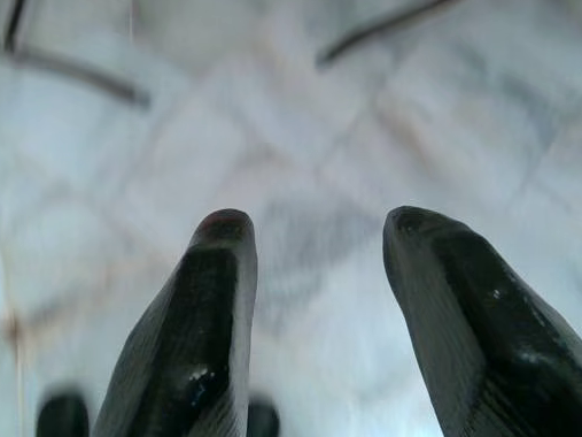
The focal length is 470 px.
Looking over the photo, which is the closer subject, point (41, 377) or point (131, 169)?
point (41, 377)

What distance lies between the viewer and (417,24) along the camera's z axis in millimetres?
893

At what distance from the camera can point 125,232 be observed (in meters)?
0.78

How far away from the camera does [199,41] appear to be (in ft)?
2.91

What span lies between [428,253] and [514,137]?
86.3cm

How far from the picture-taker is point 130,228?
2.555 feet

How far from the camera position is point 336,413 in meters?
0.67

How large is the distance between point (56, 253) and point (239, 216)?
0.77 m

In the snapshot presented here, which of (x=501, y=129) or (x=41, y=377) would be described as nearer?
(x=41, y=377)

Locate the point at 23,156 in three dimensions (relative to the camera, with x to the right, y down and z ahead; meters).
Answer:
(-0.495, -0.113, 0.829)

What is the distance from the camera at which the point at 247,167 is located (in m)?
0.81

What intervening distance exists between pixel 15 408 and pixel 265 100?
63.9 cm

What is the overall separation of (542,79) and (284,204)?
1.770 feet

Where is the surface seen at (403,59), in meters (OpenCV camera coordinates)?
(0.213, -0.302, 0.873)

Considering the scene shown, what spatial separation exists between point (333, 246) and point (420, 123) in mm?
284

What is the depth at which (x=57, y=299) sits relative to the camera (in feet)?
2.41

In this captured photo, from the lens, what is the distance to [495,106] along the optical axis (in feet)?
2.79

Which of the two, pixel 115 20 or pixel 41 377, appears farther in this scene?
pixel 115 20

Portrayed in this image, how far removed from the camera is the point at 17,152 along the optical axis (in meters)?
0.83

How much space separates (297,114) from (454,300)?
31.48 inches

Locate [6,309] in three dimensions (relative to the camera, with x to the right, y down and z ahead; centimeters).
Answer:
(-45.7, 14.7, 73.1)
